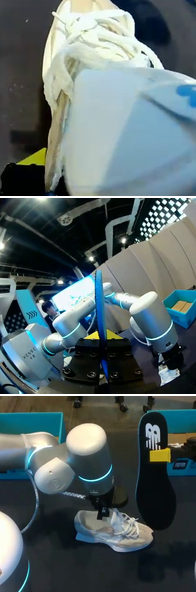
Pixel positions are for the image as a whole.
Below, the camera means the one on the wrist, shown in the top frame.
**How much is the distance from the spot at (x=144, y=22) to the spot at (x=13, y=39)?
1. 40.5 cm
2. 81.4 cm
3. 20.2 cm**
3. 20.2 cm

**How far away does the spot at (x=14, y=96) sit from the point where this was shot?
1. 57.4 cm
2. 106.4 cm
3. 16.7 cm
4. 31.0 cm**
3. 16.7 cm

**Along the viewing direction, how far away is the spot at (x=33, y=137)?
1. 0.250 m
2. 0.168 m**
2. 0.168 m

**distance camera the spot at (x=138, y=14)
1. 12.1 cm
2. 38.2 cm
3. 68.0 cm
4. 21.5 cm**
4. 21.5 cm

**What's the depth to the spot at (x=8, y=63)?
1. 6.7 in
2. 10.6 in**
1. 6.7 in

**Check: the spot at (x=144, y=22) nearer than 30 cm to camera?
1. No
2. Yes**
2. Yes

